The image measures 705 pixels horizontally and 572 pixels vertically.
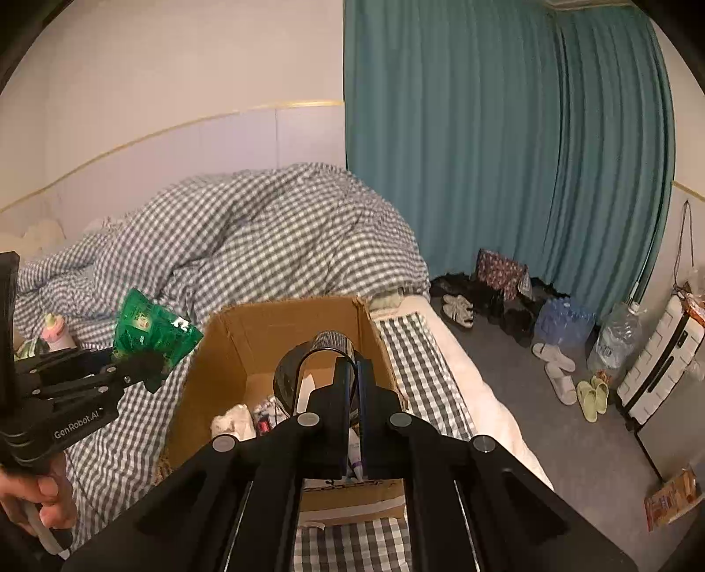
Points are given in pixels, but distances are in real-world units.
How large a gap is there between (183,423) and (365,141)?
1383 millimetres

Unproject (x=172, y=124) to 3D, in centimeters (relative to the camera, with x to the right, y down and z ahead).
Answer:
(-90.5, -85.8, 94.0)

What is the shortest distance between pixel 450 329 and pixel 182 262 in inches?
53.31

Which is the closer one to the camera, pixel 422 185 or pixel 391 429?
pixel 391 429

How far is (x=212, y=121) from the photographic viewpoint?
0.989m

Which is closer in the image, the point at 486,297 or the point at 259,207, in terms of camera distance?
the point at 259,207

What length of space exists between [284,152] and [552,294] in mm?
2084

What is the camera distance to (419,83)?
1072 millimetres

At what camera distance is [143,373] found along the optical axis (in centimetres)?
14.0

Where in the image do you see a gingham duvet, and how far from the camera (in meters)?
(247, 233), 0.527 meters

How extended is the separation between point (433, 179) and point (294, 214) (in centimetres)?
115.4

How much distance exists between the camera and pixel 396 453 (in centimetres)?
6.9

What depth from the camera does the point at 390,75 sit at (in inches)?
40.99

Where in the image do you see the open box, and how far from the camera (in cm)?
[282, 326], 39.8 cm

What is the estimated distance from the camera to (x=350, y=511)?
0.180 m

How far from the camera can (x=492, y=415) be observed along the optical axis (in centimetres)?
33.7

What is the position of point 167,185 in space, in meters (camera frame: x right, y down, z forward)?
(-0.965, -0.574, 1.090)

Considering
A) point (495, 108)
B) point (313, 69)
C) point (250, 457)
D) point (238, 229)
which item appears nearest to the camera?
point (250, 457)

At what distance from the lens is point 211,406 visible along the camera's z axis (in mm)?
291
